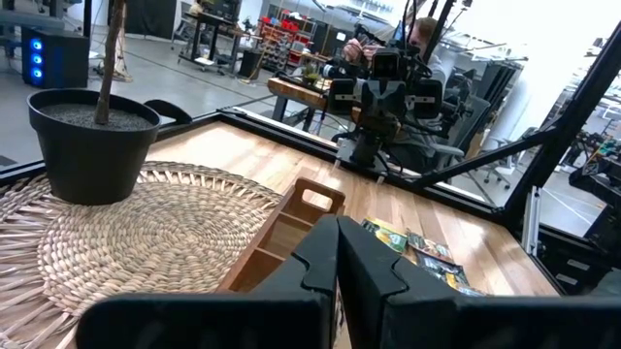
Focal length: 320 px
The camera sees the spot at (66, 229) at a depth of 302 millimeters.
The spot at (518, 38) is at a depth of 4093 millimeters.
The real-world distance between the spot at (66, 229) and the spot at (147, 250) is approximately 79 millimeters.
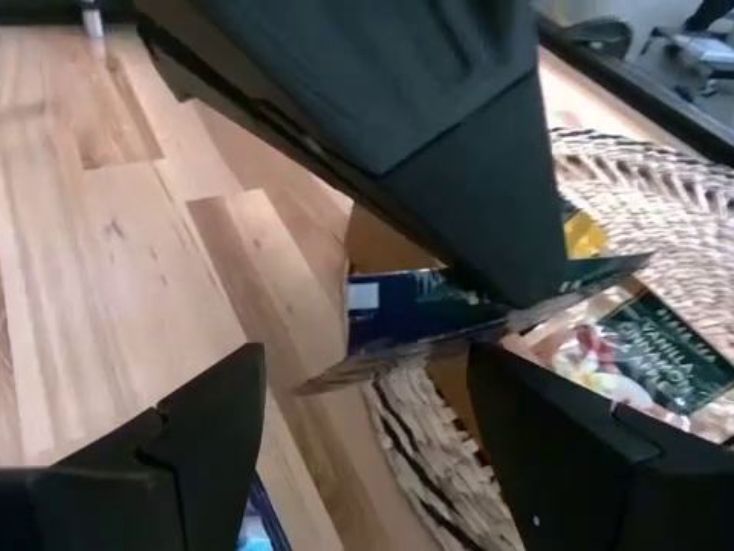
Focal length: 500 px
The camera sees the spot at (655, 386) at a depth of 183 millimeters.
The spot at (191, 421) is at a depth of 67 millimeters.
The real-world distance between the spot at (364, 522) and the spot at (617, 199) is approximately 272 millimeters.
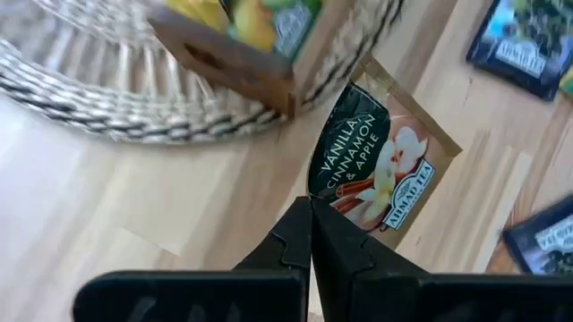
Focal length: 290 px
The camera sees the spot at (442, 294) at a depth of 35 millimeters.
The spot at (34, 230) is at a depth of 184 millimeters.
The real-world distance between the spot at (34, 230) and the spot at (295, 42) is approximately 202 millimeters.
